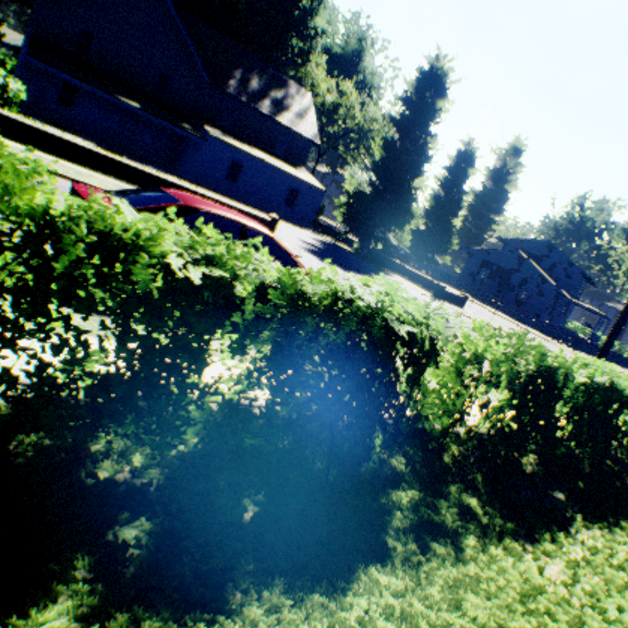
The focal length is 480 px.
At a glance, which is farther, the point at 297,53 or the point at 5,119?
the point at 297,53

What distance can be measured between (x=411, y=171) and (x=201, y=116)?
16.4 m

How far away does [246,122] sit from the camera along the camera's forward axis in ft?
129

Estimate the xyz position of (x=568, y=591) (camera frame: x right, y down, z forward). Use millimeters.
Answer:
(2469, 2677, 4318)

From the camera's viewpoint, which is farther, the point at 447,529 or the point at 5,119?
the point at 5,119

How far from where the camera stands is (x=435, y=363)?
16.4ft

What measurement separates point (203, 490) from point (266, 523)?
546 millimetres

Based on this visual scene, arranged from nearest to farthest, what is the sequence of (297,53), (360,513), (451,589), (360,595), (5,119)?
(360,595), (451,589), (360,513), (5,119), (297,53)

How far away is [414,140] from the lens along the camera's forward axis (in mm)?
32968

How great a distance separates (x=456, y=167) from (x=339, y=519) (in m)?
54.8

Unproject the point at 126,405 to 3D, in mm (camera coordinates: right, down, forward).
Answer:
(-1339, 674, 3726)

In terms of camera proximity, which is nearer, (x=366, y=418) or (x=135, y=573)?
(x=135, y=573)

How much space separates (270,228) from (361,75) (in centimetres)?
6417

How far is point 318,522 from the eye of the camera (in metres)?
3.89

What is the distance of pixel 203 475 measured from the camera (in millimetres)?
3941

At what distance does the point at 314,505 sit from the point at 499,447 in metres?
3.61

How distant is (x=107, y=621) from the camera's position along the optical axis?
2.52 metres

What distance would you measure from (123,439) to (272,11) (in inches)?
2036

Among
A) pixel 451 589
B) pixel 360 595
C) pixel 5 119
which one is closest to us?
pixel 360 595

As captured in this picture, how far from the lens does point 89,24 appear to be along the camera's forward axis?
32.8 m

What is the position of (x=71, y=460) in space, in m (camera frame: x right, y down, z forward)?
(-1.68, 1.04, 3.63)

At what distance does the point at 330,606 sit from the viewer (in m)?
3.15

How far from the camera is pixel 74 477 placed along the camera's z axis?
346cm
